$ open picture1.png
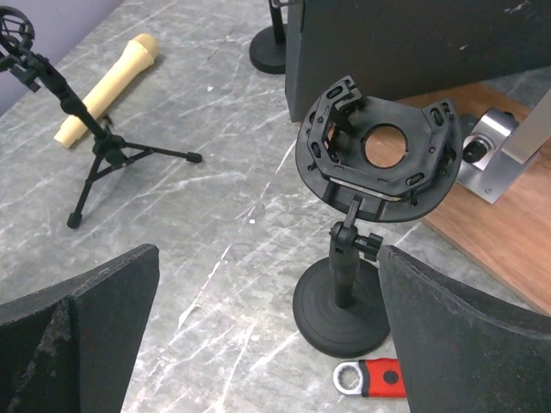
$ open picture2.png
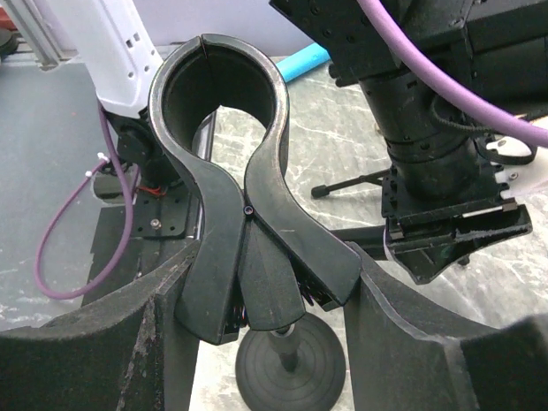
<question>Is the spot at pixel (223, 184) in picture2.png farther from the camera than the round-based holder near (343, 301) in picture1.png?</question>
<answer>Nope.</answer>
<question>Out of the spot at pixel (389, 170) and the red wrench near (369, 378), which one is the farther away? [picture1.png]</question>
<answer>The red wrench near (369, 378).</answer>
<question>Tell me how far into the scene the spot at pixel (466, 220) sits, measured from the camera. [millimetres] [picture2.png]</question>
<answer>275 millimeters.</answer>
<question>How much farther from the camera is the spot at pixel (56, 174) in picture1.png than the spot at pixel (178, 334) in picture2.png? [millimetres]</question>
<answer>459 millimeters.</answer>
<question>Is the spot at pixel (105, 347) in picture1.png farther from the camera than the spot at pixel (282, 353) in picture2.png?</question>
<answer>Nope.</answer>
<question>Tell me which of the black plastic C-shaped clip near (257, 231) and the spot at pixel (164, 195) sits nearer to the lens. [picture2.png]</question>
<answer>The black plastic C-shaped clip near (257, 231).</answer>
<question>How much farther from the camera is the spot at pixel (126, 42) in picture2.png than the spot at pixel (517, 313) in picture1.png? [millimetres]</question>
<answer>263 millimeters.</answer>
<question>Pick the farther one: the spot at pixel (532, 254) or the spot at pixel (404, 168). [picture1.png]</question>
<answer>The spot at pixel (532, 254).</answer>
